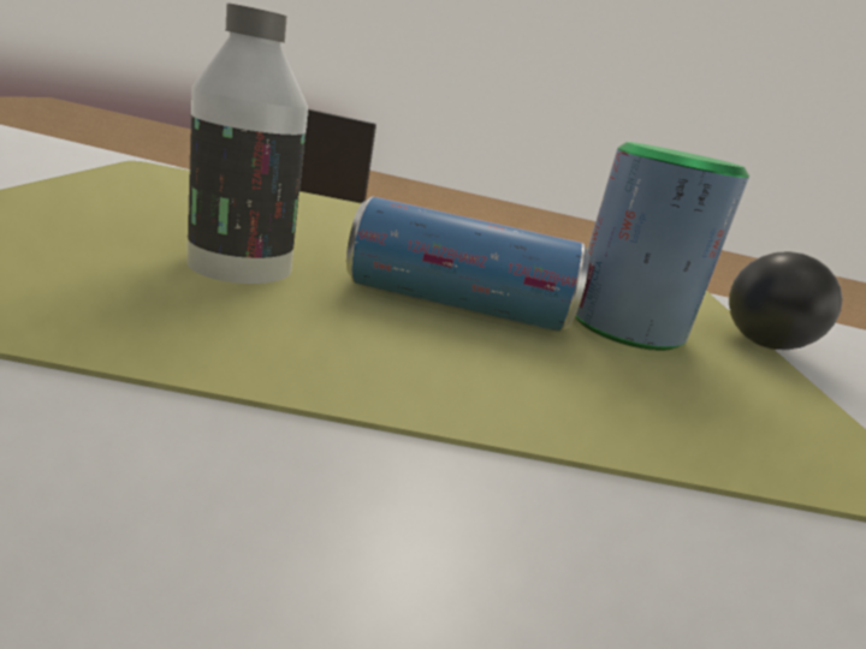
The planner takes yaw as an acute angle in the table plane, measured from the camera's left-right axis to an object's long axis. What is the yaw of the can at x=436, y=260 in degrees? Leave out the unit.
10
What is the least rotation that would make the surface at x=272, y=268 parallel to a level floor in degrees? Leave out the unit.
90
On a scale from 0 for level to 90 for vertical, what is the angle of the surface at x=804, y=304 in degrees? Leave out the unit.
76
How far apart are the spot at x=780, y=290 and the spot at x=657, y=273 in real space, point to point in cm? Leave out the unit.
9
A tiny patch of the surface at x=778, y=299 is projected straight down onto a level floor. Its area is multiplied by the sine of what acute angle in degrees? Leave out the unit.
12
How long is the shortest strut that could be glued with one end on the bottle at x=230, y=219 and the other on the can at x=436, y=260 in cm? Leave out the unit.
3
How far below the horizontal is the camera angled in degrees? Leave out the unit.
22
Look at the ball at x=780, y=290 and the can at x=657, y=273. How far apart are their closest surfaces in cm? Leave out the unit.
3
